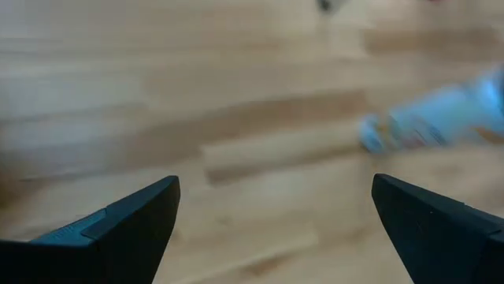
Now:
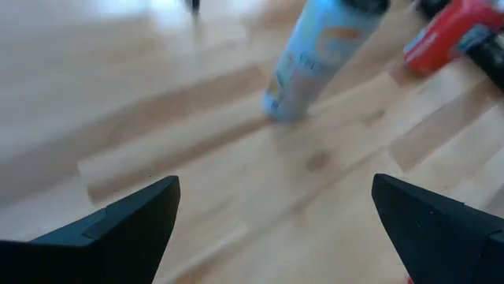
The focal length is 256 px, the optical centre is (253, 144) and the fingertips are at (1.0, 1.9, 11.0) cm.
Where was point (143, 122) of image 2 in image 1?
[257, 123]
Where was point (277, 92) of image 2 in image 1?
[385, 136]
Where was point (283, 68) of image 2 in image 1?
[405, 122]
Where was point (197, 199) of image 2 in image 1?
[283, 204]
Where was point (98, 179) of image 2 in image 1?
[215, 165]
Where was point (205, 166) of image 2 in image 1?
[297, 178]
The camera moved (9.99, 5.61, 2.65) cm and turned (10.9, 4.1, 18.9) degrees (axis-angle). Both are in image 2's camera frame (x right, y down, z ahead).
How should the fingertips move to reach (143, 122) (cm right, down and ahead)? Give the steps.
Match in image 1: (257, 123)
Lens distortion: small
Corrected for the turn = (257, 123) rotated by (-10.9, -4.1, -18.9) degrees = (240, 174)
Parallax in x = 240 - 143 = 97 px
Pixels from centre = 240 - 253 = -13 px
Depth = (focal length * move right - pixels from centre * move ahead) / parallax = (256 * 9.99 - (-13) * 2.65) / 97 = (2557.44 - (-34.45)) / 97 = 2591.89 / 97 = 26.7 cm
Right of the camera = (x - centre x) * depth / focal length = (143 - 253) * 26.7 / 256 = -11.5 cm
Down from the camera = (y - centre y) * depth / focal length = (122 - 144) * 26.7 / 256 = -2.3 cm
From the fingertips = (right, down, depth) - fingertips = (-11.5, -2.3, 26.7) - (1.0, 1.9, 11.0) = (-12.5, -4.2, 15.7) cm
Would the fingertips close on that exact spot? no
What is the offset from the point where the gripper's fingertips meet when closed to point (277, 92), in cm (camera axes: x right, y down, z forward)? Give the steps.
Match in image 1: (385, 136)
Lens distortion: small
Corrected for the turn = (385, 136) rotated by (-10.9, -4.1, -18.9) degrees = (361, 145)
Parallax in x = 361 - 277 = 84 px
Pixels from centre = 361 - 253 = 108 px
Depth = (focal length * move right - pixels from centre * move ahead) / parallax = (256 * 9.99 - 108 * 2.65) / 84 = (2557.44 - 286.2) / 84 = 2271.24 / 84 = 27.0 cm
Right of the camera = (x - centre x) * depth / focal length = (277 - 253) * 27.0 / 256 = 2.5 cm
Down from the camera = (y - centre y) * depth / focal length = (92 - 144) * 27.0 / 256 = -5.5 cm
From the fingertips = (right, down, depth) - fingertips = (2.5, -5.5, 27.0) - (1.0, 1.9, 11.0) = (1.5, -7.4, 16.0) cm
Would the fingertips close on that exact spot? no
